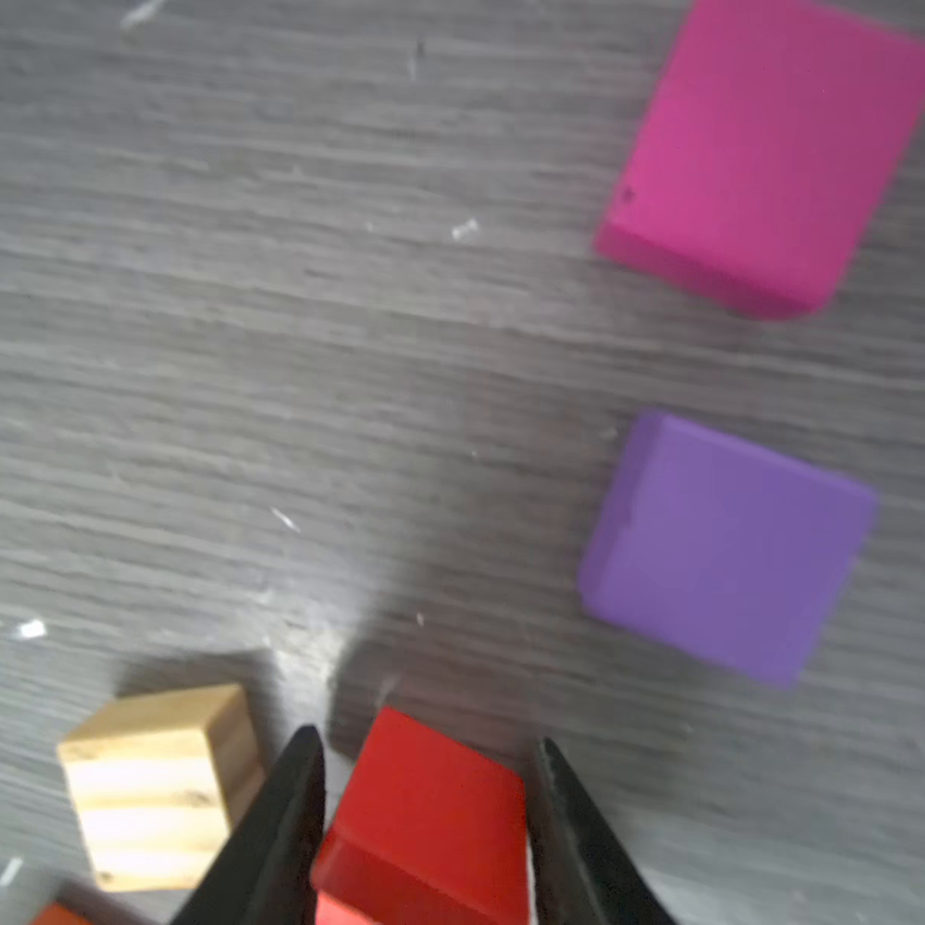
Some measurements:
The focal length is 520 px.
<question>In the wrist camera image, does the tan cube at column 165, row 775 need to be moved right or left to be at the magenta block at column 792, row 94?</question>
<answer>right</answer>
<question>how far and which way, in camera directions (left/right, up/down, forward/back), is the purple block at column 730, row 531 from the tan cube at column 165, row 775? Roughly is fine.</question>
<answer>right 3 inches, then up 2 inches, then back 1 inch</answer>
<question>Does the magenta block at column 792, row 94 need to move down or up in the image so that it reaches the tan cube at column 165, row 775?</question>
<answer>down</answer>
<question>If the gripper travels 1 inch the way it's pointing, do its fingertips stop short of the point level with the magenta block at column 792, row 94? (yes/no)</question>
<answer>no</answer>
